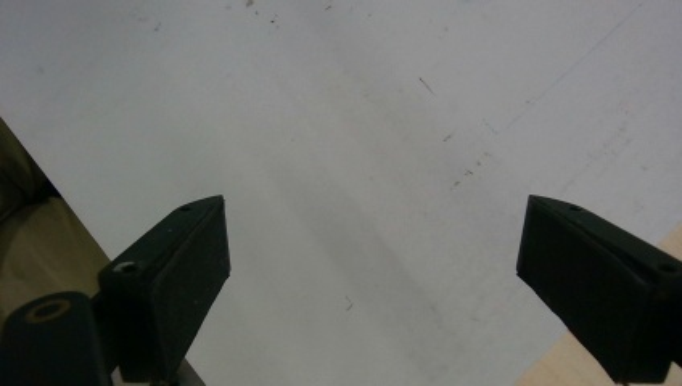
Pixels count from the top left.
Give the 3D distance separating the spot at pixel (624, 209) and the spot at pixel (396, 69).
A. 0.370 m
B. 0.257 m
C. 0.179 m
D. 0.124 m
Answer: C
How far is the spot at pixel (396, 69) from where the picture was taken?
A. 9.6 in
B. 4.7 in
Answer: A
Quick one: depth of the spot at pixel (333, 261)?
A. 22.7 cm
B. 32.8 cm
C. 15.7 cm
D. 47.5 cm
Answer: A
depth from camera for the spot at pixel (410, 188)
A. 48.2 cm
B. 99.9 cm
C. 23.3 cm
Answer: C
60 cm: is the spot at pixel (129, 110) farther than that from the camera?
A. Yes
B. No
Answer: B
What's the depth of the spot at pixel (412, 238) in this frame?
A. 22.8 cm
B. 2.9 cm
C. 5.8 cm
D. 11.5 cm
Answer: A
